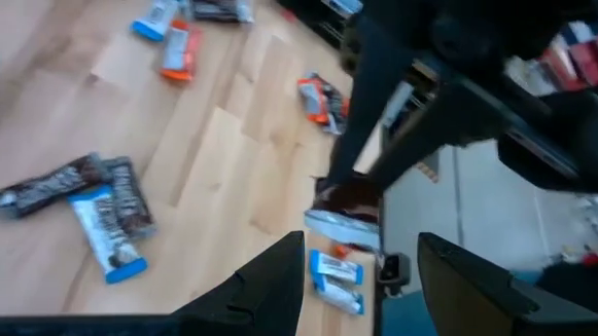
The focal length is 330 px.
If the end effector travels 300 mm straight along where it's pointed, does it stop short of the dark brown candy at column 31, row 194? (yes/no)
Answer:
No.
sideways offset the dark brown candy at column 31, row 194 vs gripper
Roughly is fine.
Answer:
Left: 267 mm.
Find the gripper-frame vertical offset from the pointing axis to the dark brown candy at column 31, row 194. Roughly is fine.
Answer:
Down: 45 mm.
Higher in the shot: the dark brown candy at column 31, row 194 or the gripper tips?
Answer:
The dark brown candy at column 31, row 194.
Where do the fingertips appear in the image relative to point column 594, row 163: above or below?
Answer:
Below.
